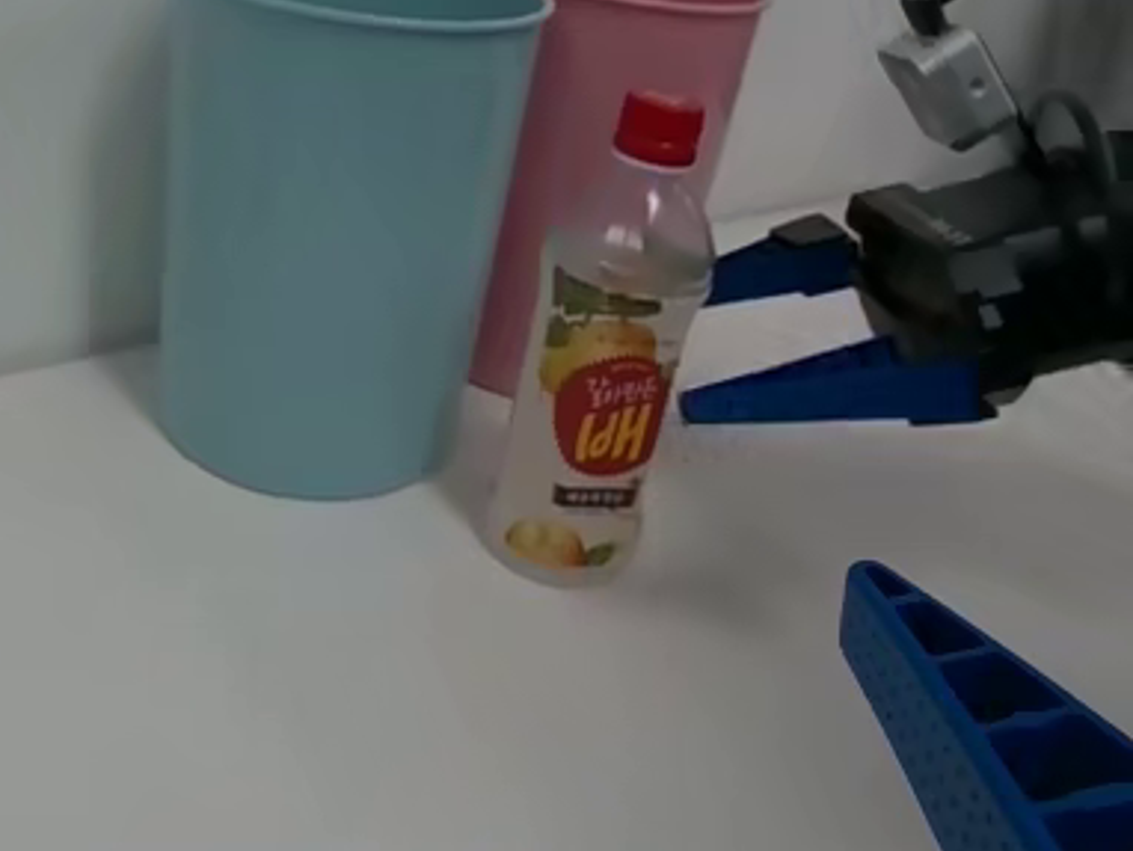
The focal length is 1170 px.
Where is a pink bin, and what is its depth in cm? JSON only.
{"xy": [612, 19], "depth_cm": 51.1}
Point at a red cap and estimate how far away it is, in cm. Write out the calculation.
Position in the image: (659, 131)
Edges: (617, 121), (698, 138)
Size in pixels = sqrt((698 - 617)^2 + (138 - 121)^2) = 83 px
Actual size: about 2.9 cm
Distance = focal length * actual size / size in pixels = 1170 * 2.9 / 83 = 40.9 cm
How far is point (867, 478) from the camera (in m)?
0.57
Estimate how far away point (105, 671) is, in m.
0.38
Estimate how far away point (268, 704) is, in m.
0.38
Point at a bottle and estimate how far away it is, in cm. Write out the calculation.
Position in the image: (615, 309)
Edges: (548, 583), (669, 99)
Size in pixels = sqrt((669 - 548)^2 + (583 - 99)^2) = 499 px
Actual size: about 19.4 cm
Distance = focal length * actual size / size in pixels = 1170 * 19.4 / 499 = 45.5 cm
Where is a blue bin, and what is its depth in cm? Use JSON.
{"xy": [339, 170], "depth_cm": 43.4}
